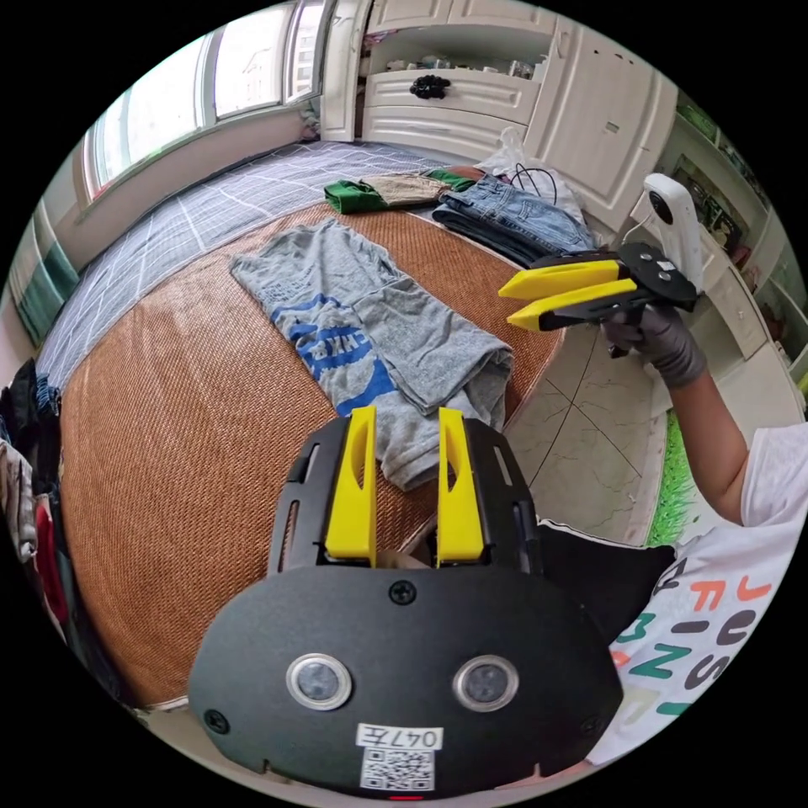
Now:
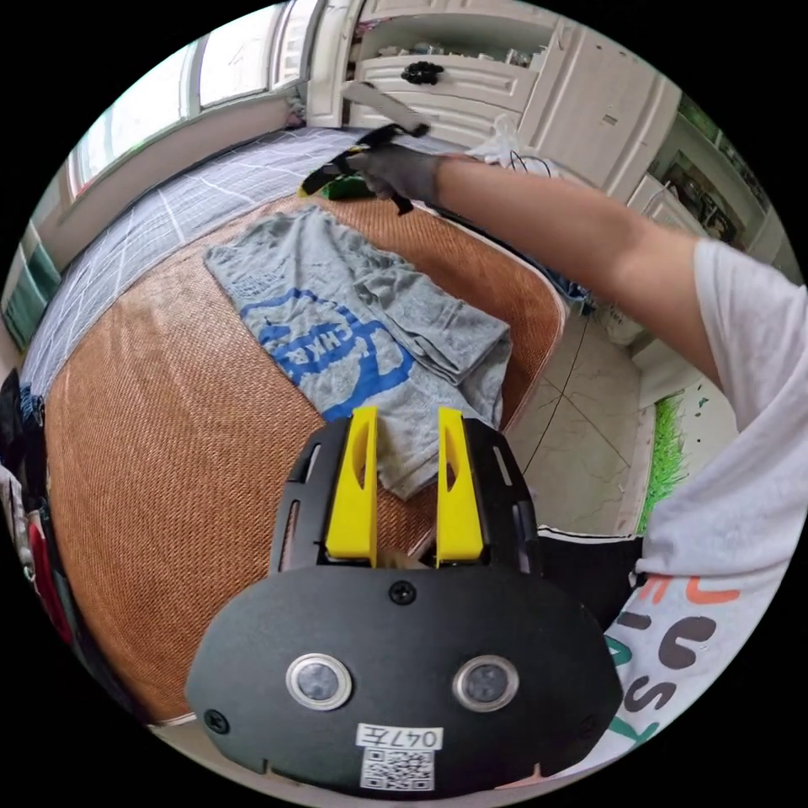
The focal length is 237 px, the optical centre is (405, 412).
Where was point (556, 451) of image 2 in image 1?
[566, 461]
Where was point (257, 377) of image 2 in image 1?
[271, 376]
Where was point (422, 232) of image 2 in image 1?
[429, 245]
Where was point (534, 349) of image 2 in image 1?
[534, 355]
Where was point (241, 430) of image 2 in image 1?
[253, 423]
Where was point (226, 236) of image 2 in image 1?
[245, 246]
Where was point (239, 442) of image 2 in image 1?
[251, 433]
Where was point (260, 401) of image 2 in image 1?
[273, 398]
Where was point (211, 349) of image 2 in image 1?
[230, 350]
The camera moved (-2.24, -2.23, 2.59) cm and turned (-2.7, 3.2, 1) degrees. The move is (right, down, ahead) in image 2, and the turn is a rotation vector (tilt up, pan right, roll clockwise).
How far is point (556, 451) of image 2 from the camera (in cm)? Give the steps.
Match in image 1: (566, 461)
Lens distortion: too large to triangulate
Estimated depth ~ 142.6 cm
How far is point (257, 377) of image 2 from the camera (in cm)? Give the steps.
Match in image 1: (271, 376)
Lens distortion: too large to triangulate
Estimated depth ~ 36.5 cm
